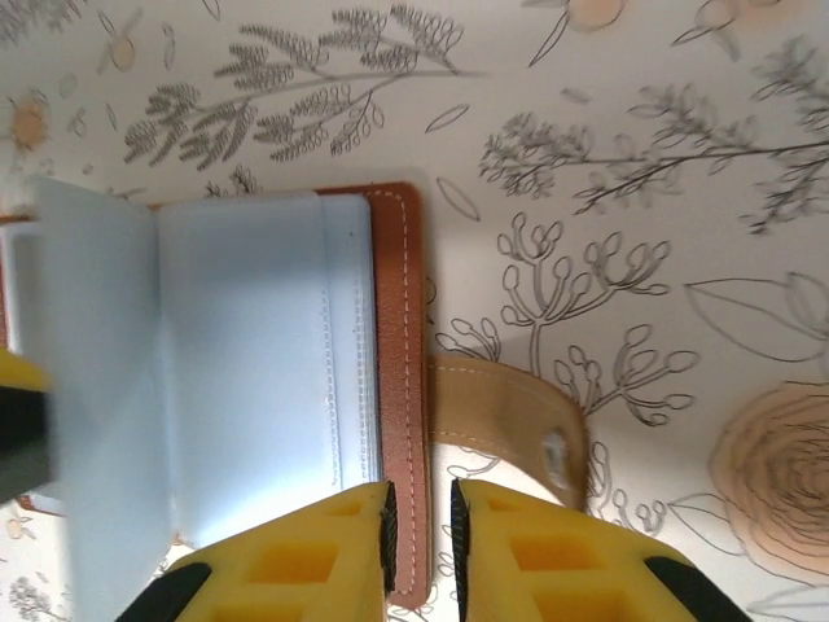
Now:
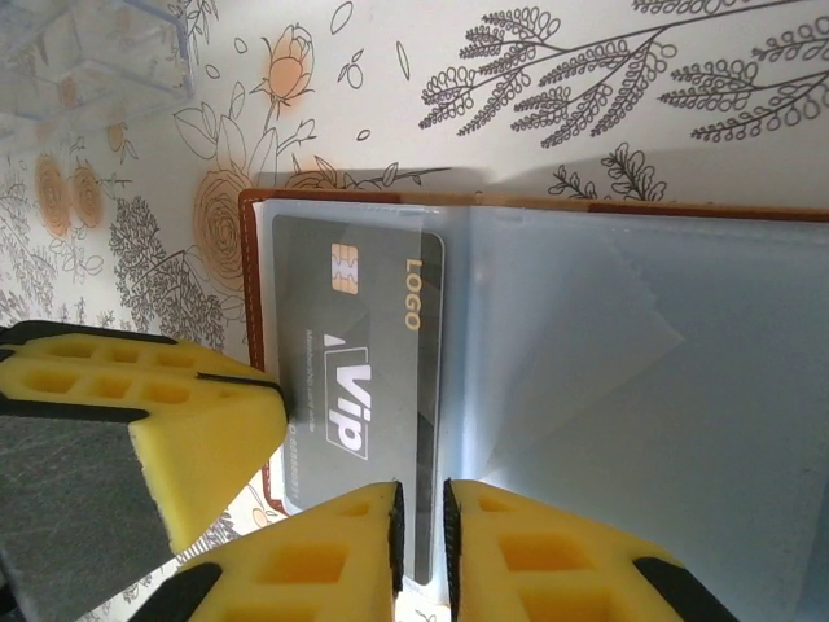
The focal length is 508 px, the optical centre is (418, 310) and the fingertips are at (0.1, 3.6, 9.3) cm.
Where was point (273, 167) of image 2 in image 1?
[22, 200]
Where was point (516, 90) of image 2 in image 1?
[180, 135]
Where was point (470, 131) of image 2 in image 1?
[156, 163]
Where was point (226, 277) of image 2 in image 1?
out of view
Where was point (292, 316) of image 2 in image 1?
[35, 318]
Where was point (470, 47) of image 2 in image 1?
[152, 107]
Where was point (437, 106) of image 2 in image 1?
[135, 147]
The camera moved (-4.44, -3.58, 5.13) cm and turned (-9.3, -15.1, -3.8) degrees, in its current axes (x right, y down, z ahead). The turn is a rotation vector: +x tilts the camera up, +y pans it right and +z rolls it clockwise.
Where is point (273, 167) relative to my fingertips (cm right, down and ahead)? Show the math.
Same point in image 1: (22, 200)
Lens distortion: too large to triangulate
Estimated depth ≈ 14.2 cm
Right of the camera = (x − centre x) × depth ÷ focal length = (273 − 418) × 14.2 ÷ 508 = -4.1 cm
Down from the camera = (y − centre y) × depth ÷ focal length = (167 − 310) × 14.2 ÷ 508 = -4.0 cm
Offset = (right, down, depth) − fingertips = (-4.1, -4.0, 14.2) − (0.1, 3.6, 9.3) = (-4.2, -7.6, 4.9) cm
Between the fingers? no
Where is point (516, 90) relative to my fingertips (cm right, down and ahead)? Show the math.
Same point in image 1: (180, 135)
Lens distortion: small
Corrected for the turn = (180, 135) rotated by (9.3, 15.1, 3.8) degrees = (332, 44)
Disparity in x = 332 − 516 = -184 px
Pixels from centre = 332 − 418 = -86 px
Depth = (focal length × move right − pixels from centre × move ahead) ÷ disparity = (508 × (-4.44) − (-86) × 5.13) ÷ (-184) = (-2255.52 − (-441.18)) ÷ (-184) = -1814.34 ÷ (-184) = 9.9 cm
Right of the camera = (x − centre x) × depth ÷ focal length = (516 − 418) × 9.9 ÷ 508 = 1.9 cm
Down from the camera = (y − centre y) × depth ÷ focal length = (90 − 310) × 9.9 ÷ 508 = -4.3 cm
Offset = (right, down, depth) − fingertips = (1.9, -4.3, 9.9) − (0.1, 3.6, 9.3) = (1.8, -7.9, 0.6) cm
Between the fingers? no
